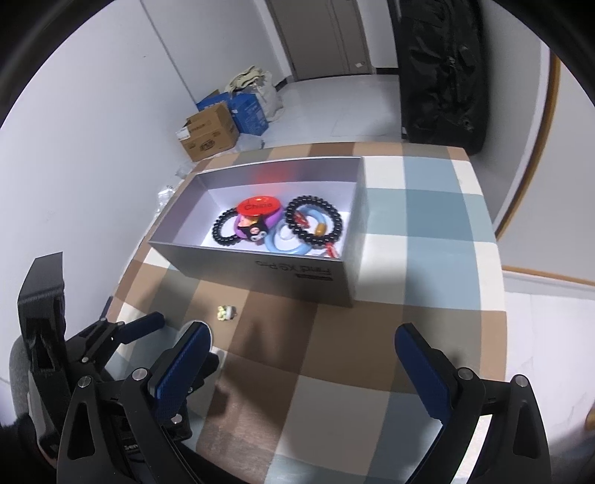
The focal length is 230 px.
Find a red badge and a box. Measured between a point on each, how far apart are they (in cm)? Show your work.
Red badge: pixel (259, 205), depth ≈ 20.6 cm
Box: pixel (182, 237), depth ≈ 21.8 cm
Offset in the image plane ≈ 9.1 cm
Depth offset = 21.8 - 20.6 = 1.2 cm
Distance = sqrt(offset in the image plane^2 + depth offset^2) = sqrt(9.1^2 + 1.2^2) = 9.2 cm
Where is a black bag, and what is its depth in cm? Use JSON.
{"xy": [430, 88], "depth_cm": 27.0}
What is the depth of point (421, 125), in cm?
35.6
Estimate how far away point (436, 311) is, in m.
0.142
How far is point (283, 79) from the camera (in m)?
1.877
